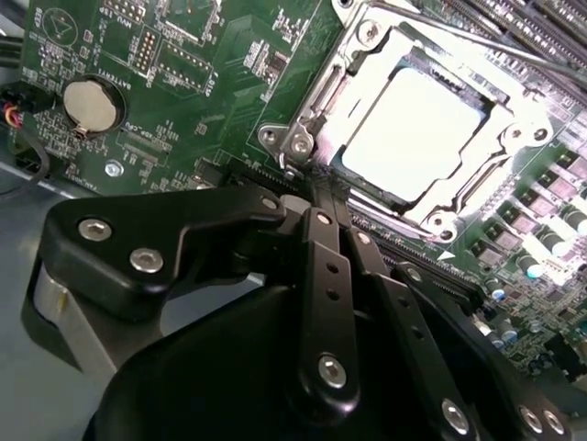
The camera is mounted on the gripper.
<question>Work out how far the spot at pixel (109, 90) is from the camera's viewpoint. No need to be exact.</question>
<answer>14 centimetres or so.</answer>
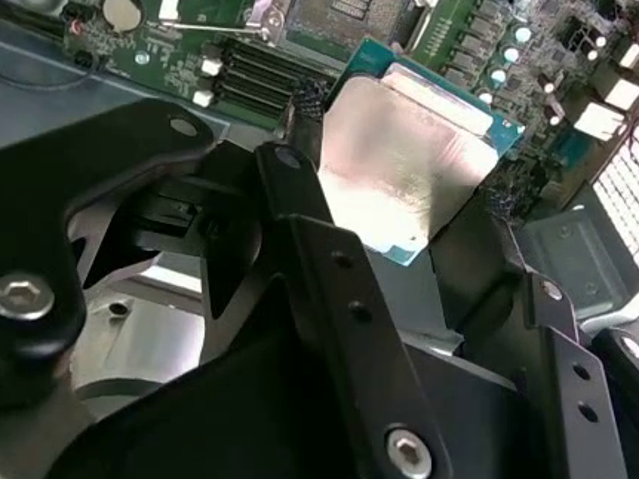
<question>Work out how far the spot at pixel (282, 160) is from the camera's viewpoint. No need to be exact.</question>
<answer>11 centimetres or so.</answer>
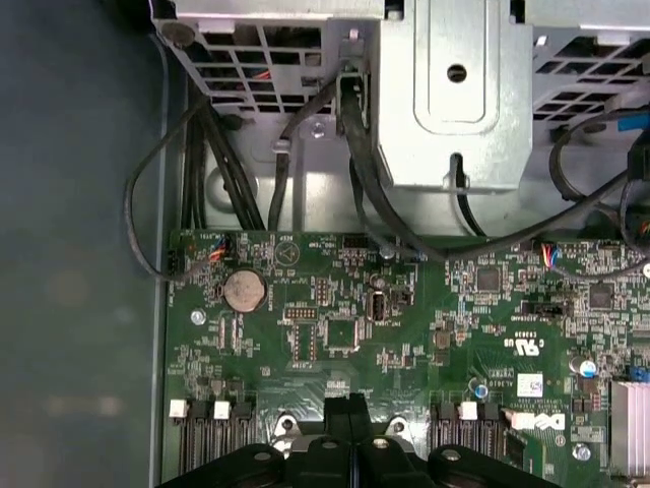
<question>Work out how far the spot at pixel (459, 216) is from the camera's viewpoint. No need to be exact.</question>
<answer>22 centimetres or so.</answer>
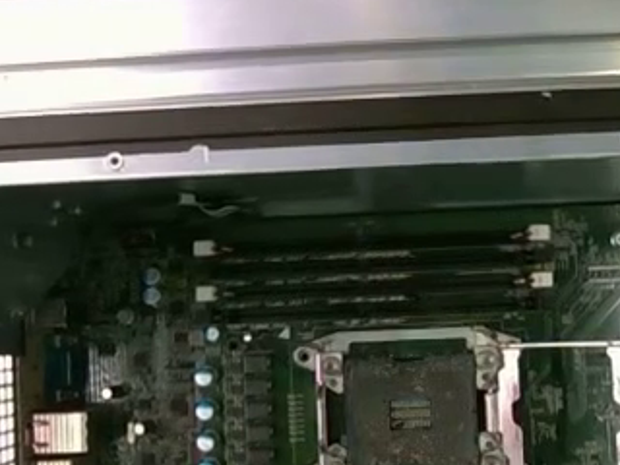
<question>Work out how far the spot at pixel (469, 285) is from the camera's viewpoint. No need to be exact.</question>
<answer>34 centimetres or so.</answer>
